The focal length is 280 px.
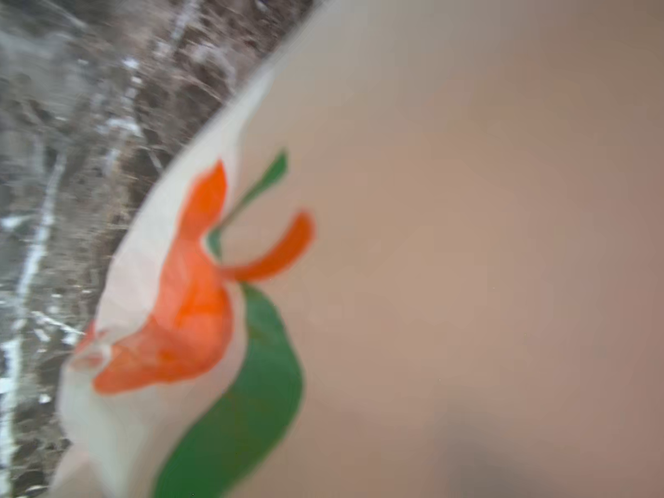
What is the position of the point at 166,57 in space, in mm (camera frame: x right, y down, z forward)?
(-128, -137, 214)

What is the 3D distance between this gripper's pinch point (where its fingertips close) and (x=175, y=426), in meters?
0.047

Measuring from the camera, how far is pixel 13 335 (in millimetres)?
156

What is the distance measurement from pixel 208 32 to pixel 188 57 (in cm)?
3.0

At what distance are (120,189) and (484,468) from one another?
9.62 inches

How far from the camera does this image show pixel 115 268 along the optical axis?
0.188 metres

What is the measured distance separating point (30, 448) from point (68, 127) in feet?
0.608

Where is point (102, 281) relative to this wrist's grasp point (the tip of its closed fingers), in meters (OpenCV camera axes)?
(-0.153, -0.032, 0.090)

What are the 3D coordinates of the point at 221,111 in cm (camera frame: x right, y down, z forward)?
(-9.5, -11.0, 24.0)

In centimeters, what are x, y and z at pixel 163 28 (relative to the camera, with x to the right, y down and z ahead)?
(-13.0, -15.8, 21.4)

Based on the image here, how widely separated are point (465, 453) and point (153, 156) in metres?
0.280

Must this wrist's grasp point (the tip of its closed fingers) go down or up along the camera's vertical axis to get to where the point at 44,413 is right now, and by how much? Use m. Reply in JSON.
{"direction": "down", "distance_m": 0.041}

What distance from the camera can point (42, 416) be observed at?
162 millimetres

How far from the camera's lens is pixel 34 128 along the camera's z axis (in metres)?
0.167

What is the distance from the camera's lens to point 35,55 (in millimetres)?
169

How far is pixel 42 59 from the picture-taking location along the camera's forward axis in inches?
6.72

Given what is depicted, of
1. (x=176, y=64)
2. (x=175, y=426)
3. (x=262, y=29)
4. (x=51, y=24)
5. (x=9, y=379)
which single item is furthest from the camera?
(x=262, y=29)

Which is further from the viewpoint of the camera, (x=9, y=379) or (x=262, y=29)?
(x=262, y=29)

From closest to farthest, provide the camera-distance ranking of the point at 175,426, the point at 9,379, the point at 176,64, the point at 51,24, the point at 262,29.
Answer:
the point at 175,426, the point at 9,379, the point at 51,24, the point at 176,64, the point at 262,29

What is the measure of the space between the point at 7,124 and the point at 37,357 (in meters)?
0.130

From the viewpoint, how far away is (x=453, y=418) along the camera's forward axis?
16.7 centimetres

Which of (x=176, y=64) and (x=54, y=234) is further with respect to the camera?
(x=176, y=64)

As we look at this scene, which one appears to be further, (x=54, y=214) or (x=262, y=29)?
(x=262, y=29)

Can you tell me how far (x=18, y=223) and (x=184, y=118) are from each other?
0.403 ft

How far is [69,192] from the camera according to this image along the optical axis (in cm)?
17.6

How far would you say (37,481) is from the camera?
0.159 m
